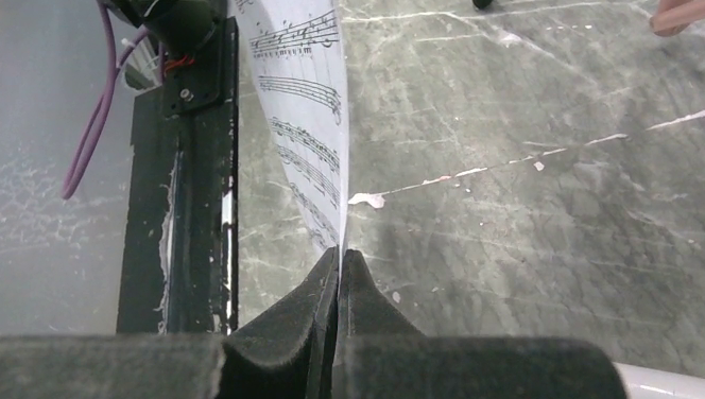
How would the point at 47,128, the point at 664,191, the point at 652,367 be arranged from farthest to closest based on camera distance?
1. the point at 47,128
2. the point at 664,191
3. the point at 652,367

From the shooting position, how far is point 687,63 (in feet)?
1.074

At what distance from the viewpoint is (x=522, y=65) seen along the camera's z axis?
14.66 inches

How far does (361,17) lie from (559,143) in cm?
23.0

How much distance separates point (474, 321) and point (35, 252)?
45.2cm

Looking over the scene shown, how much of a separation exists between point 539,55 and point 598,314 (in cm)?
20.7

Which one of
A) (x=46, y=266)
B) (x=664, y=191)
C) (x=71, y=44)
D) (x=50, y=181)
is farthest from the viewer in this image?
(x=71, y=44)

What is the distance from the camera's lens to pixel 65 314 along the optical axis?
1.444ft

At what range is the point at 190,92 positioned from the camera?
0.480m

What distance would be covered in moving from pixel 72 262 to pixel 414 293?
348mm

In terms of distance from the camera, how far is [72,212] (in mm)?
488

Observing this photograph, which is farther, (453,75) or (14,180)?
(14,180)

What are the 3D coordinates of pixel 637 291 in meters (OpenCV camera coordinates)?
(0.181, 0.058, 0.286)

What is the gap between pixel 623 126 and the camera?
326 mm

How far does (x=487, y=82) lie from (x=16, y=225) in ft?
1.702

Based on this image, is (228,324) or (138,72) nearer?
(228,324)

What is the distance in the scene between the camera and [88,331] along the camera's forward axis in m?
0.422

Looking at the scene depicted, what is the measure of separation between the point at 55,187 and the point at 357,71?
1.181 feet

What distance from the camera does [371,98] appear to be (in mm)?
413

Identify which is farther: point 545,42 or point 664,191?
point 545,42

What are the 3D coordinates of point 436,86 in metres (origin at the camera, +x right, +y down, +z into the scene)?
(0.072, -0.097, 0.393)

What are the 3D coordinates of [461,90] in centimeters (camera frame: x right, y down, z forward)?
(9.1, -9.1, 38.4)

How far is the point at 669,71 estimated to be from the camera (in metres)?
0.330
